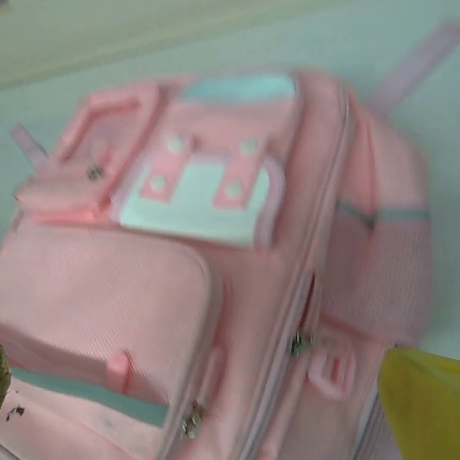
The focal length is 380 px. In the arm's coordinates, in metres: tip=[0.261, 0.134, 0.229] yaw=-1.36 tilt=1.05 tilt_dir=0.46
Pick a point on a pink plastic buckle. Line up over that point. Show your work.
Pink plastic buckle: at (333, 366)
Spot straight below the gripper: (285, 409)
Gap right in the image ≈ 0.025 m
Gap up in the image ≈ 0.022 m
Image right, in the arm's axes = (cos(yaw), sin(yaw)) = (cos(-1.36), sin(-1.36)) = (0.209, -0.978)
Image up, in the arm's axes = (-sin(yaw), cos(yaw)) = (0.978, 0.209)
Move = gap right × image right + gap up × image up = 0.025 × (0.209, -0.978) + 0.022 × (0.978, 0.209) = (0.027, -0.020) m
Goal = tip + move = (0.261, 0.134) + (0.027, -0.020) = (0.288, 0.114) m
Length of the move = √(0.027² + (-0.020)²) = 0.034 m
Already lined up (within 0.02 m)? 0.034 ≥ 0.02, so no
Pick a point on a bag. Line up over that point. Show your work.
Bag: at (206, 275)
Spot straight below the gripper: (285, 409)
Gap right in the image ≈ -0.029 m
Gap up in the image ≈ 0.065 m
Image right, in the arm's axes = (cos(yaw), sin(yaw)) = (cos(-1.36), sin(-1.36)) = (0.209, -0.978)
Image up, in the arm's axes = (-sin(yaw), cos(yaw)) = (0.978, 0.209)
Move = gap right × image right + gap up × image up = -0.029 × (0.209, -0.978) + 0.065 × (0.978, 0.209) = (0.058, 0.042) m
Goal = tip + move = (0.261, 0.134) + (0.058, 0.042) = (0.319, 0.176) m
Length of the move = √(0.058² + 0.042²) = 0.072 m
Already lined up (within 0.02 m)? 0.072 ≥ 0.02, so no
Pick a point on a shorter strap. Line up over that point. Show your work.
Shorter strap: at (430, 53)
Spot straight below the gripper: (285, 409)
Gap right in the image ≈ 0.169 m
Gap up in the image ≈ 0.330 m
Image right, in the arm's axes = (cos(yaw), sin(yaw)) = (cos(-1.36), sin(-1.36)) = (0.209, -0.978)
Image up, in the arm's axes = (-sin(yaw), cos(yaw)) = (0.978, 0.209)
Move = gap right × image right + gap up × image up = 0.169 × (0.209, -0.978) + 0.330 × (0.978, 0.209) = (0.358, -0.096) m
Goal = tip + move = (0.261, 0.134) + (0.358, -0.096) = (0.619, 0.038) m
Length of the move = √(0.358² + (-0.096)²) = 0.371 m
Already lined up (within 0.02 m)? 0.371 ≥ 0.02, so no
